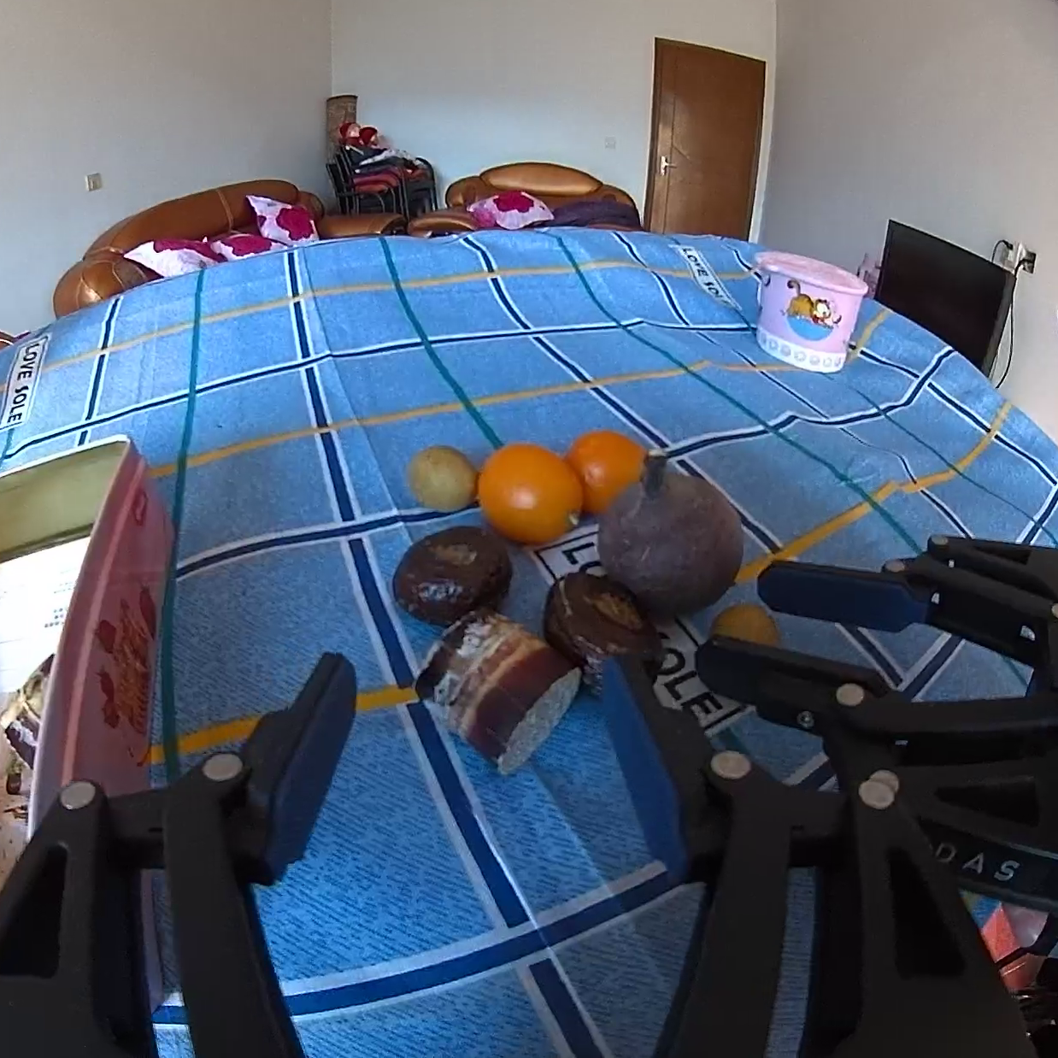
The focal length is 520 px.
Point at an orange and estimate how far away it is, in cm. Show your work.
Location: (528, 489)
Edge pixels: (479, 481), (581, 507)
Span in the image = √((581 − 479)² + (507 − 481)²) = 105 px
Physical span ≈ 3.9 cm
Distance from the camera = focal length × physical span / span in the image = 520 × 3.9 / 105 = 19.3 cm
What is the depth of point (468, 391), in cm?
28.9
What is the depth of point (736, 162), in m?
2.980
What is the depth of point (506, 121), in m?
3.126
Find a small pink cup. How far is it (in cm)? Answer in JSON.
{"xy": [808, 300], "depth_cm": 32.5}
